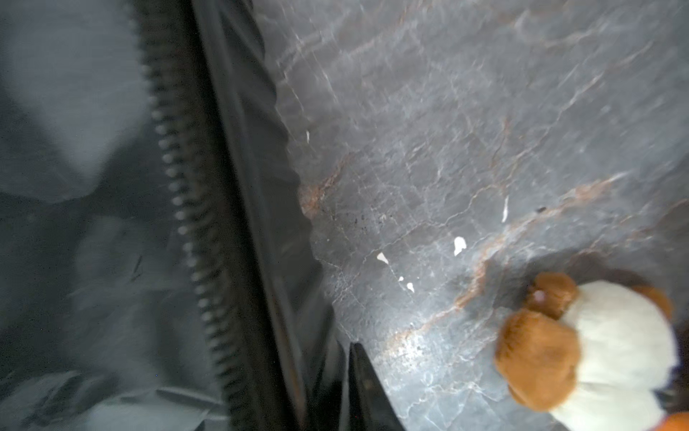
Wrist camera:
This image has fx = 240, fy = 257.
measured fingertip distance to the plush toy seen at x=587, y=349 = 12.1cm
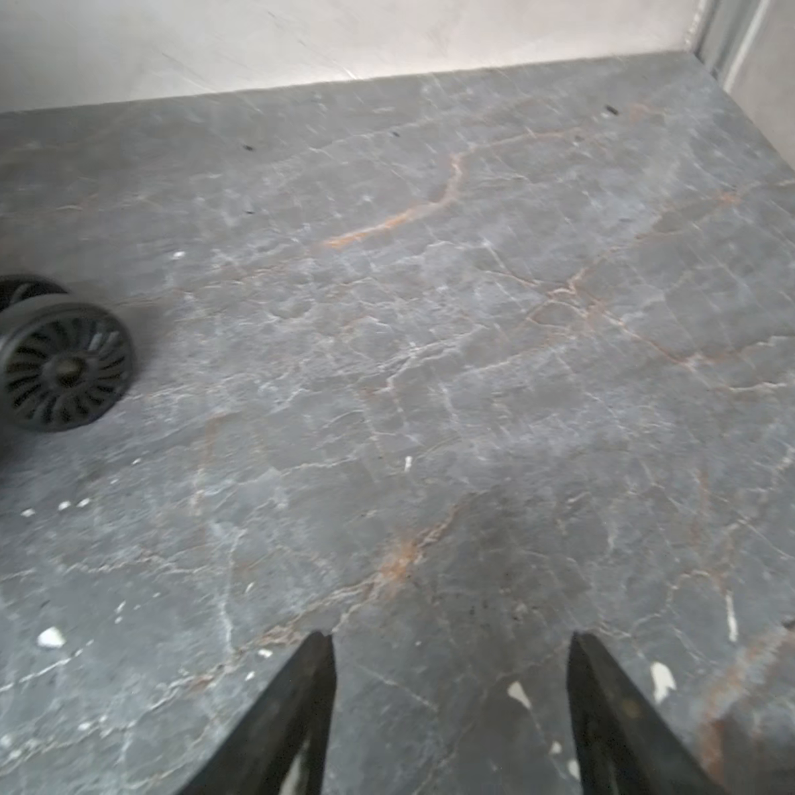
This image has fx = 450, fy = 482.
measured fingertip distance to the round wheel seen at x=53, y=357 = 18.9cm
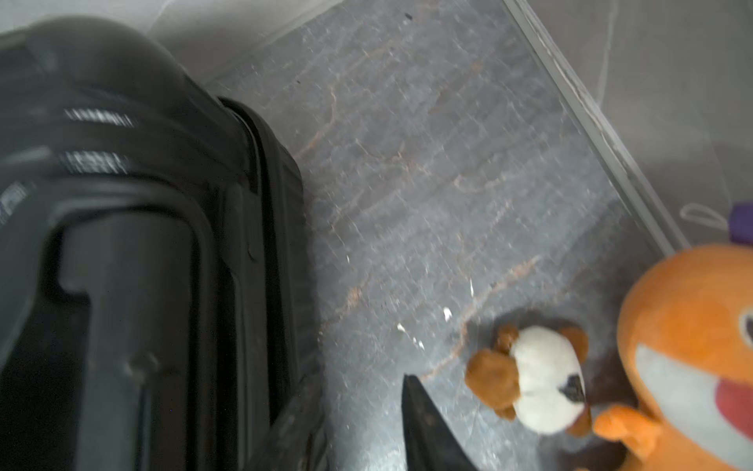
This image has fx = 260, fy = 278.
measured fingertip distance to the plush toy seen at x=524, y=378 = 18.0cm
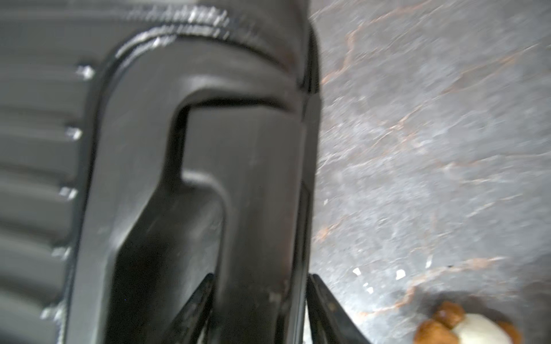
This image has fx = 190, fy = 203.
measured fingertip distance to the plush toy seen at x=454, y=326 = 23.9cm
